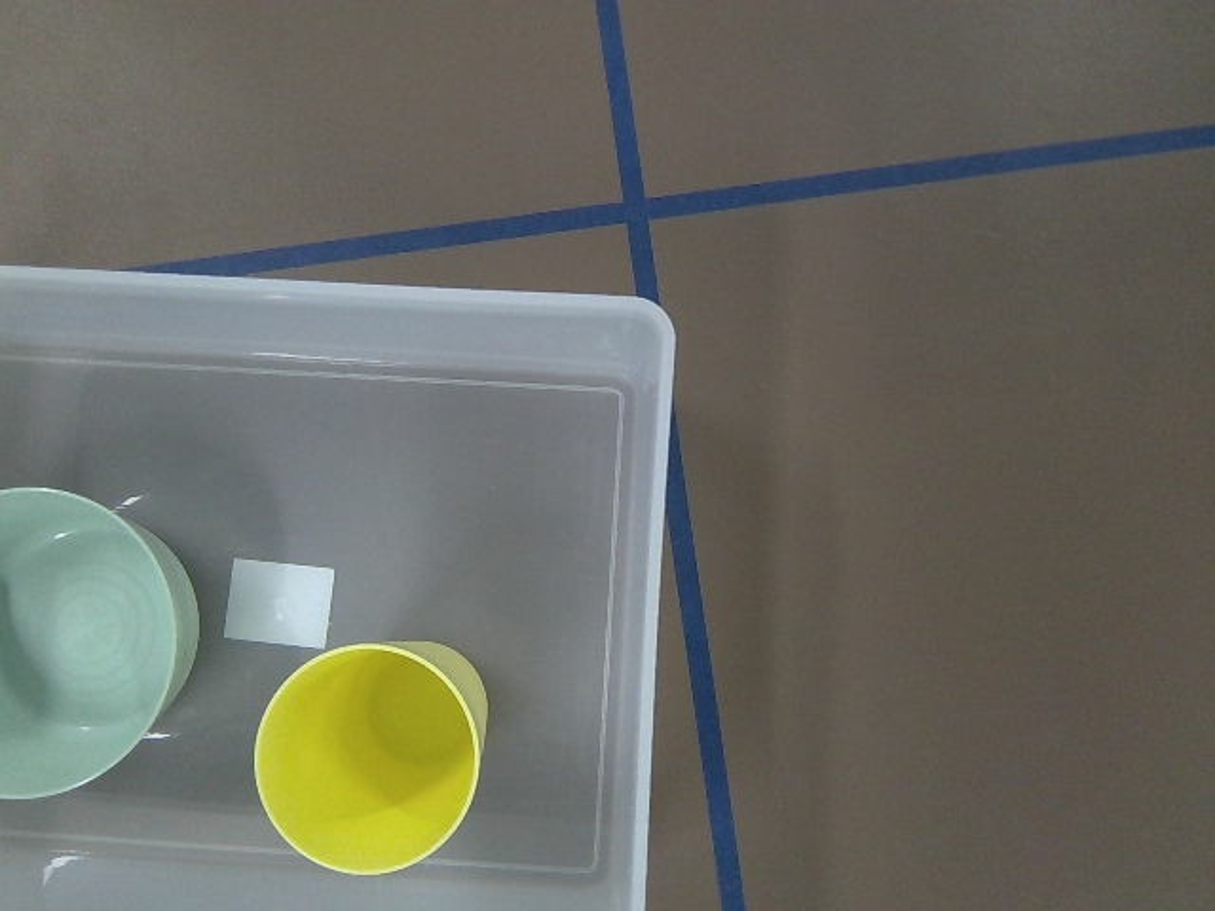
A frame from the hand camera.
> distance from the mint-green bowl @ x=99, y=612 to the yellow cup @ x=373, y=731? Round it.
0.13 m
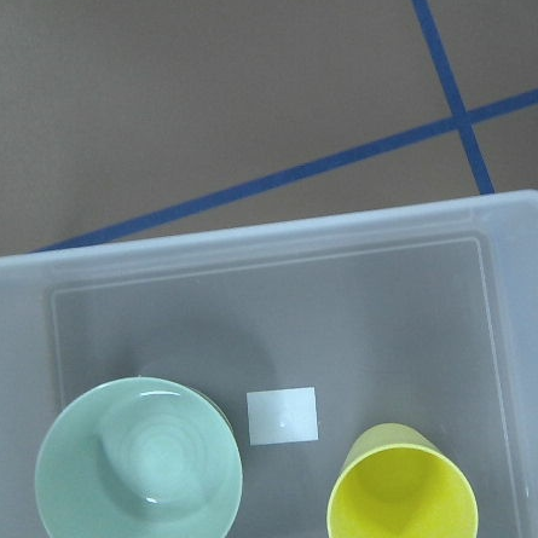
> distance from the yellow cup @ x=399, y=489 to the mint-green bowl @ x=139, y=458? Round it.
0.17 m
